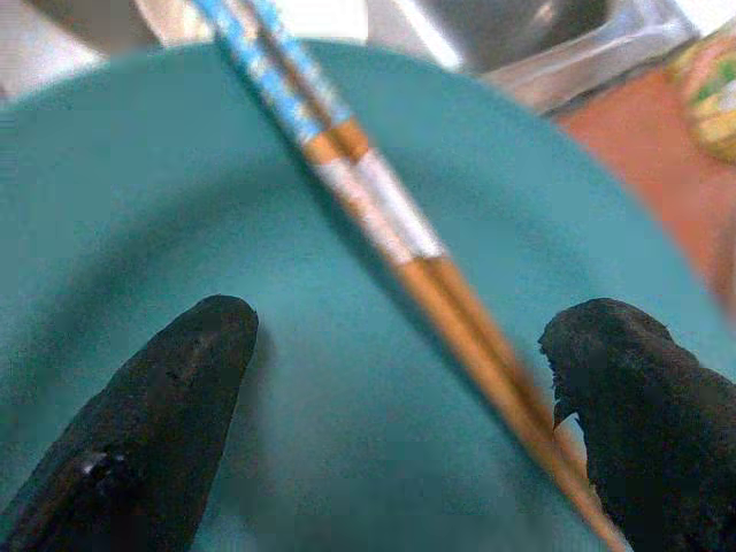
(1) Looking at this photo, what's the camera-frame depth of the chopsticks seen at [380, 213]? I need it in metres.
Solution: Approx. 0.104 m.
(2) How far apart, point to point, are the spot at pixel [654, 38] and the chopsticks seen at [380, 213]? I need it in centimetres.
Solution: Approx. 30.7 cm.
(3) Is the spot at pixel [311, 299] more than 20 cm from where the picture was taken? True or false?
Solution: False.
